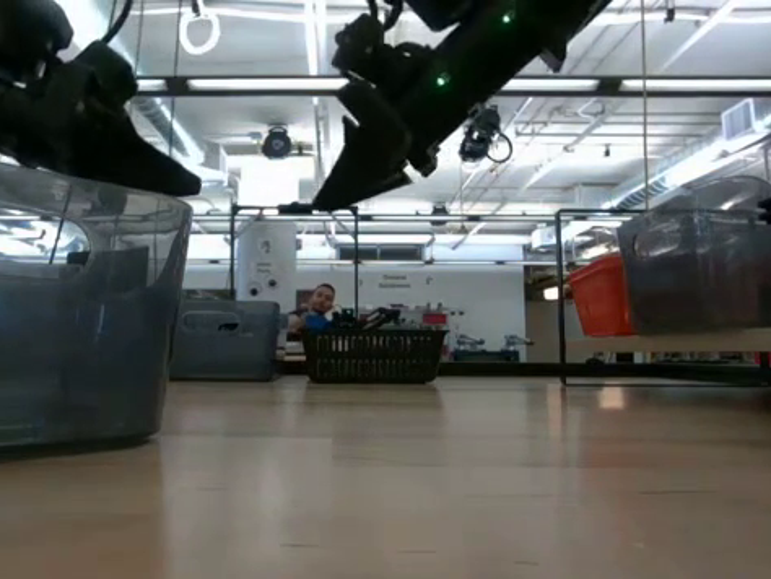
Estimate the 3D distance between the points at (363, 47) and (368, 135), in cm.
8.8
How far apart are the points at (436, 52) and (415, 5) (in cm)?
4.8
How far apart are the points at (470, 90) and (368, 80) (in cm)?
8.9
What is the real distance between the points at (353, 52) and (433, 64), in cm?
5.8
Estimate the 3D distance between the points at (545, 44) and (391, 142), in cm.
14.2
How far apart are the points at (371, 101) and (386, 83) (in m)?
0.070
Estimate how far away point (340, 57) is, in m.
0.407
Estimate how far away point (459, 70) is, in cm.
37.9
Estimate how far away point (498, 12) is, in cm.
36.7
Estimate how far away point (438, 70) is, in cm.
38.3
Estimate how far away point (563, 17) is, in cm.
39.4
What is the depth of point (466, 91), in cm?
38.3
